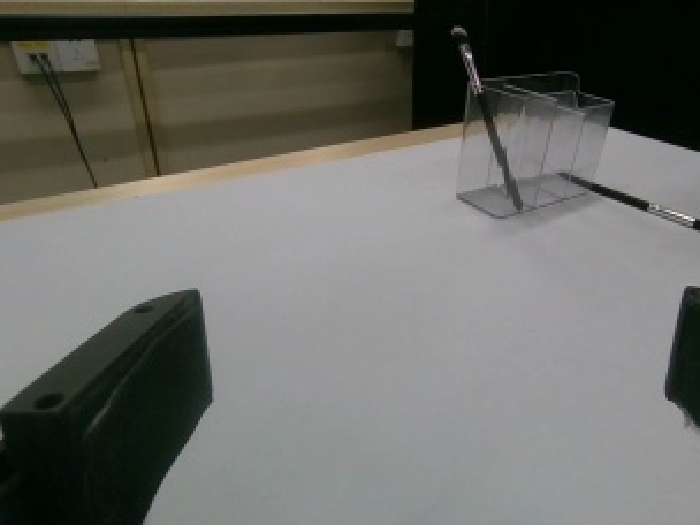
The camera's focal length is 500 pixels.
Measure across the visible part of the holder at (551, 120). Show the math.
True span ≈ 12.6 cm
Opposite edges: (528, 211), (543, 74)
Span in pixels = sqrt((543 - 528)^2 + (211 - 74)^2) = 138 px
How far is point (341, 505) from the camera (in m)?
0.192
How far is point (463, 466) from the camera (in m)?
0.210
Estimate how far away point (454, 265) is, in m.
0.350
